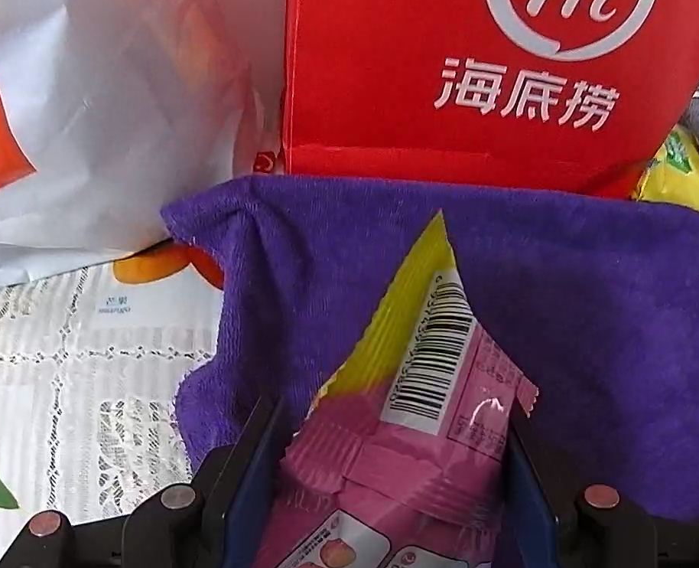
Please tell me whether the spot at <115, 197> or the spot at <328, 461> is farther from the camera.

spot at <115, 197>

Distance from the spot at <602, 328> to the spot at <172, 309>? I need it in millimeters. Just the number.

219

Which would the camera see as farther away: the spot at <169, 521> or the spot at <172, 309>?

spot at <172, 309>

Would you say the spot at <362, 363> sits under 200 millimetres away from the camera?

yes

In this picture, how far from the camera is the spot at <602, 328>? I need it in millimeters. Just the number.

226

